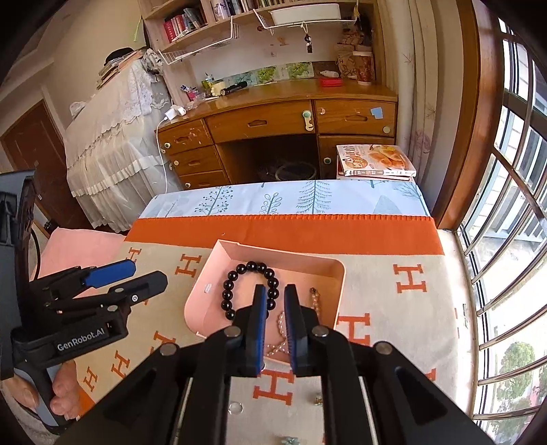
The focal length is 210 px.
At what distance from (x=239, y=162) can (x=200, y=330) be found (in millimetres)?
1055

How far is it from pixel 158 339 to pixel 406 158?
0.798 metres

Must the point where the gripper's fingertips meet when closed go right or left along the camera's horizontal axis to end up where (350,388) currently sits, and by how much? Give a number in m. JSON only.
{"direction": "right", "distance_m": 0.022}

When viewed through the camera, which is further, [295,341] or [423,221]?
[423,221]

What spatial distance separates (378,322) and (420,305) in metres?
0.063

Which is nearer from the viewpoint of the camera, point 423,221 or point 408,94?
point 423,221

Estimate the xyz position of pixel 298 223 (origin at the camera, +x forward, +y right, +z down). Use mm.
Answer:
(341, 40, -21)

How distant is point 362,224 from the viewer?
1.019 feet

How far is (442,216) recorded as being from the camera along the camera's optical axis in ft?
1.988

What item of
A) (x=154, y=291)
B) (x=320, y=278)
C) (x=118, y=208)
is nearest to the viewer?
(x=154, y=291)

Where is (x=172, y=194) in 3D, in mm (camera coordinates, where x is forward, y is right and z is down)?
(505, -270, -110)

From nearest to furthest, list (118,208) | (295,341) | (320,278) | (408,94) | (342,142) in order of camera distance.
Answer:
(295,341)
(320,278)
(408,94)
(342,142)
(118,208)

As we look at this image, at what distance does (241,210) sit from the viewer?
39.7cm

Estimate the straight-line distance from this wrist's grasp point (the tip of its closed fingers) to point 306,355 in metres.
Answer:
0.060

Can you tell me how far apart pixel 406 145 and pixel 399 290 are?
74.1cm

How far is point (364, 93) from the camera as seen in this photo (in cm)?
59.5

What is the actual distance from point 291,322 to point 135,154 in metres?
1.275

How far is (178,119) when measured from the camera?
864mm

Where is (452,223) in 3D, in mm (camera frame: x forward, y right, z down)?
(598, 700, -51)

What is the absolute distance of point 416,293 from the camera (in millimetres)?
221

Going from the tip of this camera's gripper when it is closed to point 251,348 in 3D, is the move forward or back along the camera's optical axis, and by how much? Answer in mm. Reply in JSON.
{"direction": "back", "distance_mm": 57}

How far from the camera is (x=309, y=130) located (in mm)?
779

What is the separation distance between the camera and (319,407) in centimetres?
16.8

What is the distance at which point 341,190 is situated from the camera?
0.374 m

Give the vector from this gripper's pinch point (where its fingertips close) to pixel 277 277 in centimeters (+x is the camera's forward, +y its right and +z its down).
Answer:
(15.6, 0.4, 2.0)

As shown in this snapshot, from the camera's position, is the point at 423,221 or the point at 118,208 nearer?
the point at 423,221

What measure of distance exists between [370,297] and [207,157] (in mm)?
1017
